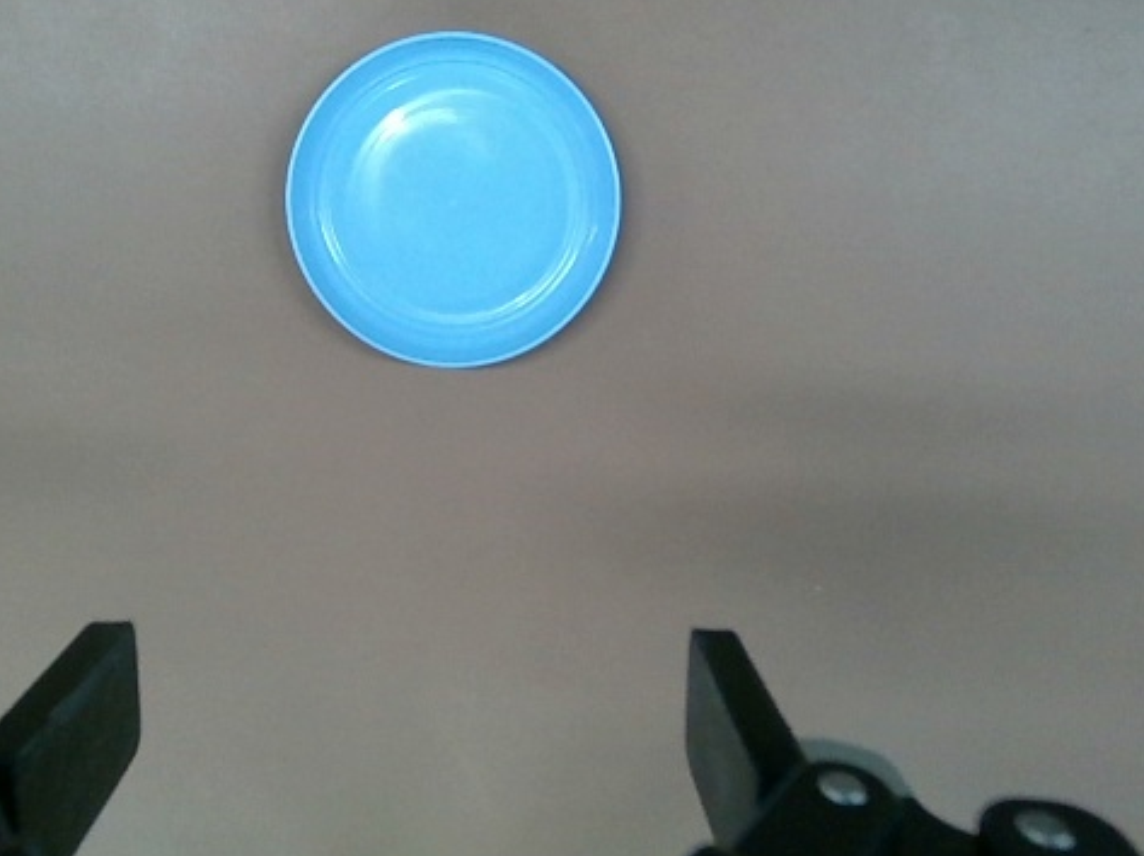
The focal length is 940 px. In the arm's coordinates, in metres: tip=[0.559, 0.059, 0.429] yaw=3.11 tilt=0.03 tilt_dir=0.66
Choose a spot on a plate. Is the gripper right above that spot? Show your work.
Plate: at (453, 170)
Where the gripper would land: (474, 310)
Gap right in the picture ≈ -0.012 m
Gap up in the picture ≈ 0.086 m
Picture right, in the arm's axes = (cos(yaw), sin(yaw)) = (cos(3.11), sin(3.11)) = (-1.000, 0.032)
Picture up, in the arm's axes = (-sin(yaw), cos(yaw)) = (-0.032, -1.000)
Move = gap right × picture right + gap up × picture up = -0.012 × (-1.000, 0.032) + 0.086 × (-0.032, -1.000) = (0.009, -0.086) m
Target = tip + move = (0.559, 0.059) + (0.009, -0.086) = (0.568, -0.027) m
Length of the move = √(0.009² + (-0.086)²) = 0.086 m
Lined up (within 0.02 m)? 0.086 ≥ 0.02, so no
